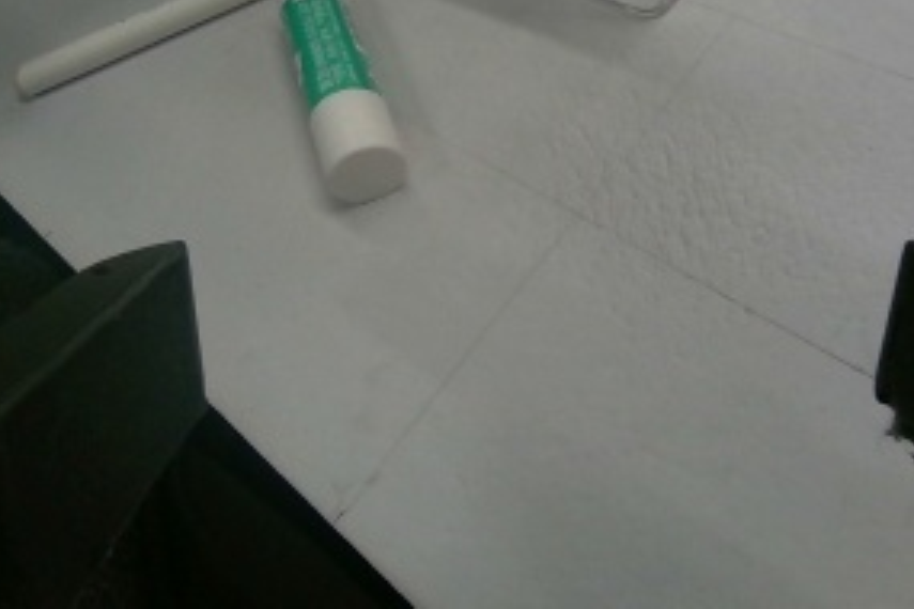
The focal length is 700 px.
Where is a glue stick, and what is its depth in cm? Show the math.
Location: (363, 165)
Edge pixels: (304, 91), (369, 74)
Apparent span = sqrt((369 - 304)**2 + (91 - 74)**2) = 67 px
Real span ~ 2.2 cm
Depth = focal length * real span / apparent span = 700 * 2.2 / 67 = 23.0 cm
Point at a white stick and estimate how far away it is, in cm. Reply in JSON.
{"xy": [104, 46], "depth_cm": 28.2}
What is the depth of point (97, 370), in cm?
7.0
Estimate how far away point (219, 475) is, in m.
0.193
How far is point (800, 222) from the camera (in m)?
0.194
